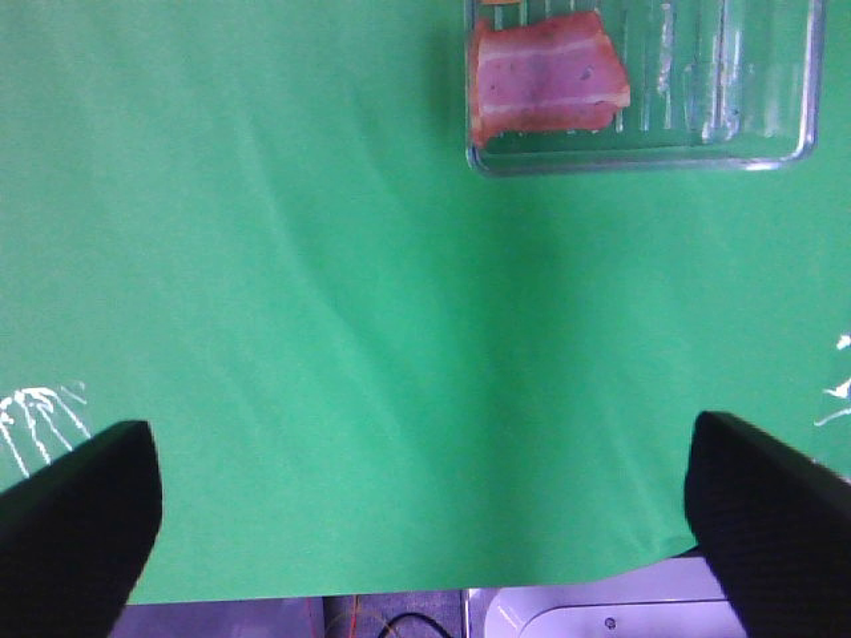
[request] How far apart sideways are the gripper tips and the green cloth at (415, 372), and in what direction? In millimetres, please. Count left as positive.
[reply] 1
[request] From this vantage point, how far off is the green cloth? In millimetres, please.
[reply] 323
